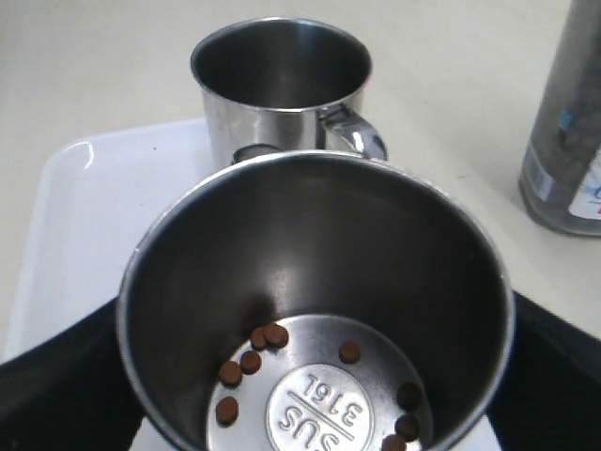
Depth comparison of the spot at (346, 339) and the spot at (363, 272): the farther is the spot at (363, 272).
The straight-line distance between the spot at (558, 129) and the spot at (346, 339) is 18.2 centimetres.
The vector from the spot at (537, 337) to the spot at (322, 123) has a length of 13.3 centimetres.
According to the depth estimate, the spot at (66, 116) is 33.9 centimetres from the camera.
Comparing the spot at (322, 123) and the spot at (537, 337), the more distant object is the spot at (322, 123).
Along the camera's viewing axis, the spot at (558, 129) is 21.5 centimetres out.
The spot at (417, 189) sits 10.6 centimetres from the camera.
